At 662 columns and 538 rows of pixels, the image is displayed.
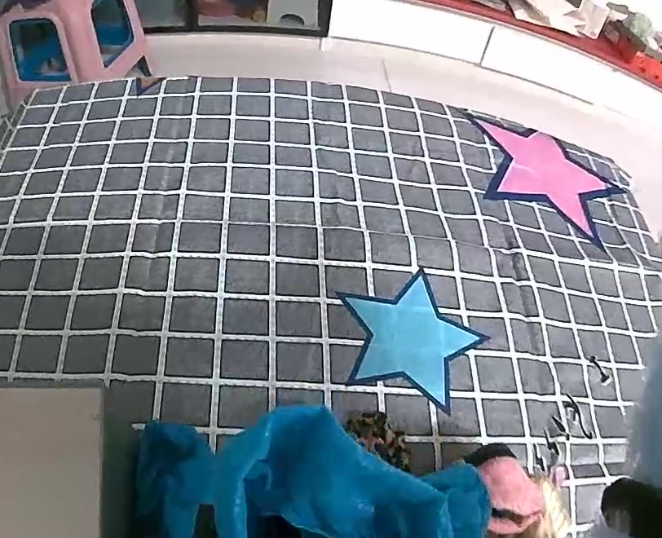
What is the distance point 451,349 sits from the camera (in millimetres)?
417

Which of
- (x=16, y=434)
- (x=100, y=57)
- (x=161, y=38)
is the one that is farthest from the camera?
(x=161, y=38)

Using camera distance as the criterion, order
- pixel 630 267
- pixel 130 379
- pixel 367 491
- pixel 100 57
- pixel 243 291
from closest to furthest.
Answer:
pixel 367 491 < pixel 130 379 < pixel 243 291 < pixel 630 267 < pixel 100 57

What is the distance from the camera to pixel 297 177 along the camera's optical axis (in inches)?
19.67

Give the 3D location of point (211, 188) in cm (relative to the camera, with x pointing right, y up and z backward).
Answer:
(-11.2, 8.1, -47.5)

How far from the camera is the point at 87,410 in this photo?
238 mm

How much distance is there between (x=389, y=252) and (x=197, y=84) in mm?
308

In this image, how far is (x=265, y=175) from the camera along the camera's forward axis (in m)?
0.49

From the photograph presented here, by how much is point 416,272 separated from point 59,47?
124.0cm

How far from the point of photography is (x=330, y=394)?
14.68 inches

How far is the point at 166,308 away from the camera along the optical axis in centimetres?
39.2

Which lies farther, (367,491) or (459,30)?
(459,30)

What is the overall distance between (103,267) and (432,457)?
0.32 metres

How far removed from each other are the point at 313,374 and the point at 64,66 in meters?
1.28

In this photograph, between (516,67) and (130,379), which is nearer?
(130,379)

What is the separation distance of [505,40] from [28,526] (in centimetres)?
190.6

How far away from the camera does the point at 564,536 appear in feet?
1.08

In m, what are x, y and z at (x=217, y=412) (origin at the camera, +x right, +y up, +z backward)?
(-0.083, -0.104, -0.348)

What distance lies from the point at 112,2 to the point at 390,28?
0.90 m

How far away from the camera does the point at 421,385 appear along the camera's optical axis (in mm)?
391

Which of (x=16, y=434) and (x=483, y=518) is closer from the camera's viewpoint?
(x=483, y=518)

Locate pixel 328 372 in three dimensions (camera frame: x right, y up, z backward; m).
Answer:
(-0.002, -0.080, -0.383)

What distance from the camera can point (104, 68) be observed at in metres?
1.24
